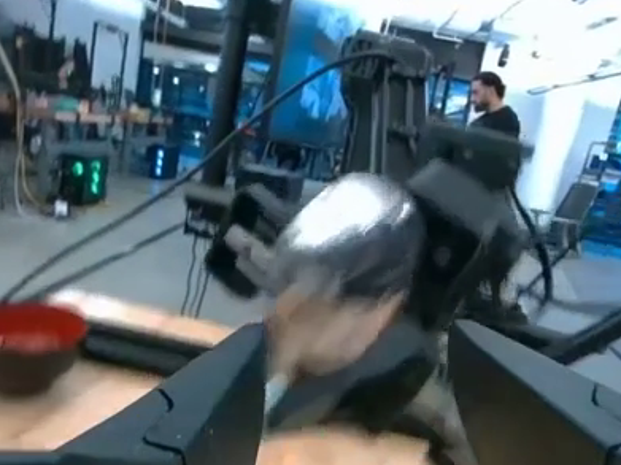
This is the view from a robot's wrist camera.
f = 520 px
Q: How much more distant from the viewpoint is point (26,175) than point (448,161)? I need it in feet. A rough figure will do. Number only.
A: 13
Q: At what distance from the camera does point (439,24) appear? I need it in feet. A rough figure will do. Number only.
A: 17
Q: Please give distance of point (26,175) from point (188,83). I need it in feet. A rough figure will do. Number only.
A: 6
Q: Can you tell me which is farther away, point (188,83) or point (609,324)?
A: point (188,83)
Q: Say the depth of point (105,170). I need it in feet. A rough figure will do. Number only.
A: 15
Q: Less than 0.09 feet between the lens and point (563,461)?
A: no
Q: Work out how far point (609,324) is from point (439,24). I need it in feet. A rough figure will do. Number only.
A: 17
